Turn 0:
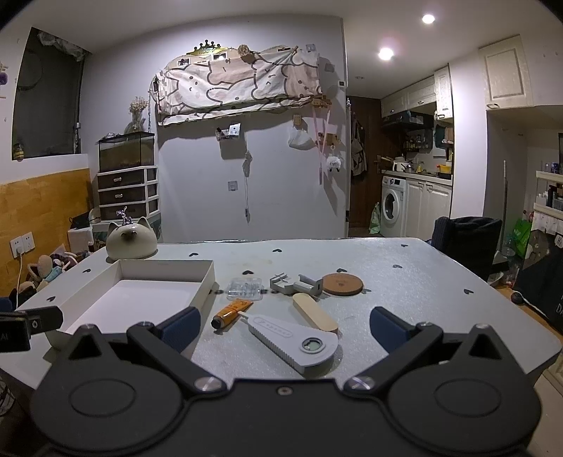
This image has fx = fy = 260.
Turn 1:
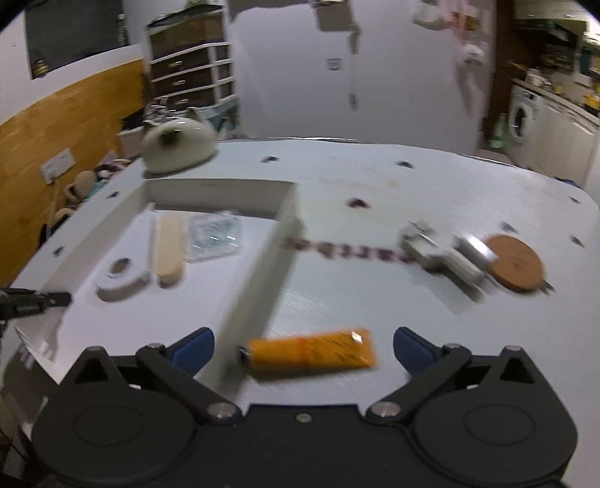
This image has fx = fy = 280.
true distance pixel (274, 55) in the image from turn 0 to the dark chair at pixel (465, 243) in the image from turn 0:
1.379 meters
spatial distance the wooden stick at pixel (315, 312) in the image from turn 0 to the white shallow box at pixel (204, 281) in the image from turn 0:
0.225 meters
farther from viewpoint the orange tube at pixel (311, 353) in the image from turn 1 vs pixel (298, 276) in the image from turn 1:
pixel (298, 276) in the image from turn 1
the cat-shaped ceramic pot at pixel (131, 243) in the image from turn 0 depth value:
0.701 meters
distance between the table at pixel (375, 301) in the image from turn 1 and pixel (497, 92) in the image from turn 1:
3.328 meters
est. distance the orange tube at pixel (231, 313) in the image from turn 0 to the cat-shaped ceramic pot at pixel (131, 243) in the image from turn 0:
0.471 meters
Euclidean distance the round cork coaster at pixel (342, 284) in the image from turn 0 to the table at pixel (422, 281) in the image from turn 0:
0.205 meters
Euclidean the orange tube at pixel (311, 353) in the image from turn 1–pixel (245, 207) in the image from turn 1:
0.241 meters
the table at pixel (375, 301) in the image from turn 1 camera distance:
0.267 meters
